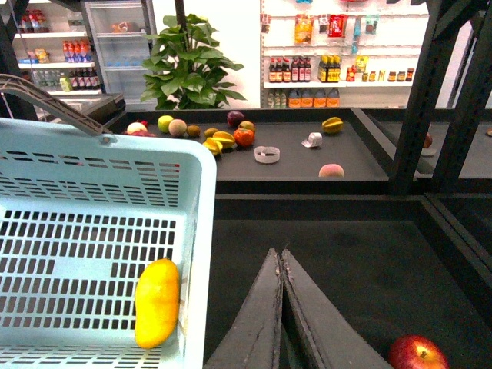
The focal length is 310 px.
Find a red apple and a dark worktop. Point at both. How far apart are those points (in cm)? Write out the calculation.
Red apple: at (417, 355), depth: about 45.3 cm
Dark worktop: at (346, 238), depth: about 76.6 cm
Gap across the image: about 12.3 cm
Depth gap = 76.6 - 45.3 = 31.3 cm
Distance = sqrt(gap across the image^2 + depth gap^2) = sqrt(12.3^2 + 31.3^2) = 33.6 cm
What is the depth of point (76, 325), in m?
0.44
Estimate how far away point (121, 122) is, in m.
1.46
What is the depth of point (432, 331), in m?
0.55
